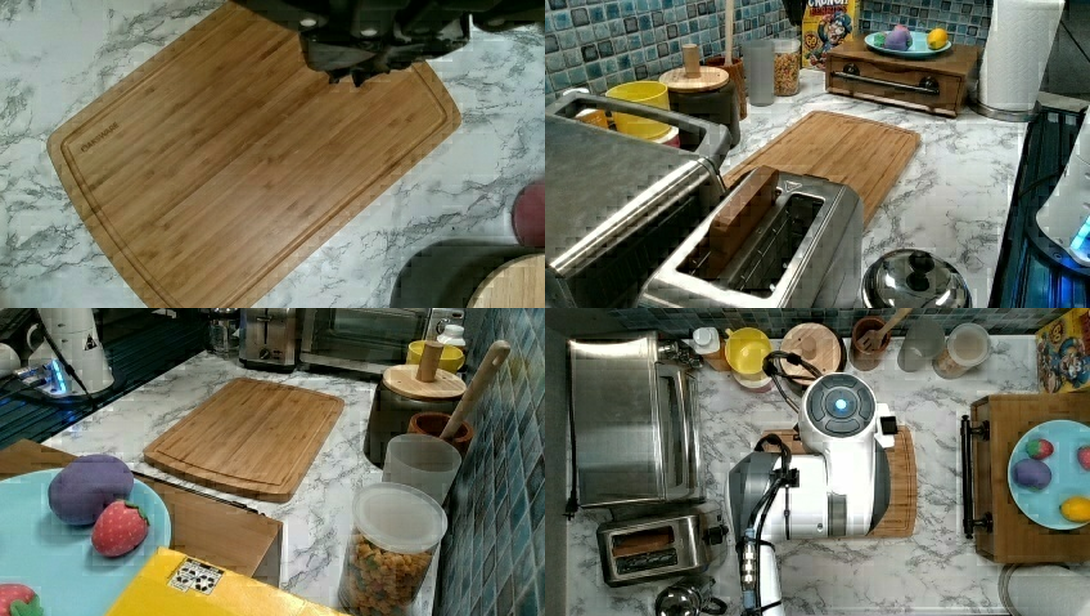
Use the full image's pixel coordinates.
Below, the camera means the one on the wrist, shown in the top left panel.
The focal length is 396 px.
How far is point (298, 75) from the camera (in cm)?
46.9
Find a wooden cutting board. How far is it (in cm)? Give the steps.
Position in the image: (244, 173)
Edges: (176, 40), (327, 239)
Apparent span = sqrt((327 - 176)^2 + (239 - 40)^2) = 250 px
Physical span ≈ 29.3 cm
Distance = focal length * physical span / apparent span = 396 * 29.3 / 250 = 46.4 cm
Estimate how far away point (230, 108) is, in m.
0.46
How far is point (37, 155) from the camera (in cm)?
46.3
